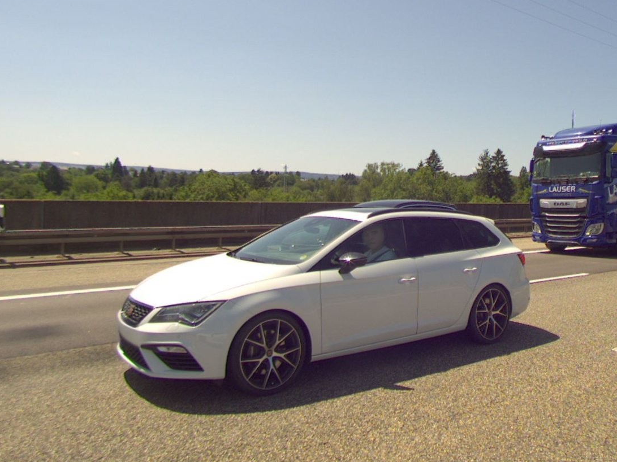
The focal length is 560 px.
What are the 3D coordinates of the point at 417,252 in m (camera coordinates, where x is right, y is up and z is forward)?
(1.07, -0.20, 5.39)

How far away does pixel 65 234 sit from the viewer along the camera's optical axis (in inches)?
566

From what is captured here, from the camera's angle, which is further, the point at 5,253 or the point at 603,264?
the point at 5,253

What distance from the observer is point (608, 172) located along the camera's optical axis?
47.9 feet

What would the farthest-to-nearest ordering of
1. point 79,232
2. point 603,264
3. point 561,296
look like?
point 79,232, point 603,264, point 561,296

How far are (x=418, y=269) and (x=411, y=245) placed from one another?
0.78 feet

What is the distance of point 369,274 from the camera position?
16.4 ft

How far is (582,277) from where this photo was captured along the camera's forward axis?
34.9 ft

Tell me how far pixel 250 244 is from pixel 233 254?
0.75ft

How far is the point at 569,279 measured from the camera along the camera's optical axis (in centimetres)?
1035

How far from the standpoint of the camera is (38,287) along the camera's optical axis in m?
10.3

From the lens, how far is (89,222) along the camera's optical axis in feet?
51.5

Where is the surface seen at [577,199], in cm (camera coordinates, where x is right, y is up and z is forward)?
(761, 83, 1499)

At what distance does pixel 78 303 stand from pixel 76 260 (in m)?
5.77

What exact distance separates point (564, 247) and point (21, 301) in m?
14.6

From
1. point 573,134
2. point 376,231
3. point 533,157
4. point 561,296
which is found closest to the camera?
point 376,231

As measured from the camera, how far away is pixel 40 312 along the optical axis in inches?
319

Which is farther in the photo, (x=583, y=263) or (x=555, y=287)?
(x=583, y=263)

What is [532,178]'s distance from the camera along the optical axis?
16.8 m

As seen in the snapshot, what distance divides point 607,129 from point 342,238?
526 inches

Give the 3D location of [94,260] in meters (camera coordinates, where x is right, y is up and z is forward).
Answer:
(-4.96, -0.64, 14.14)

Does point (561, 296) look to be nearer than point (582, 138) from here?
Yes

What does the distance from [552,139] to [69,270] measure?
43.2 feet
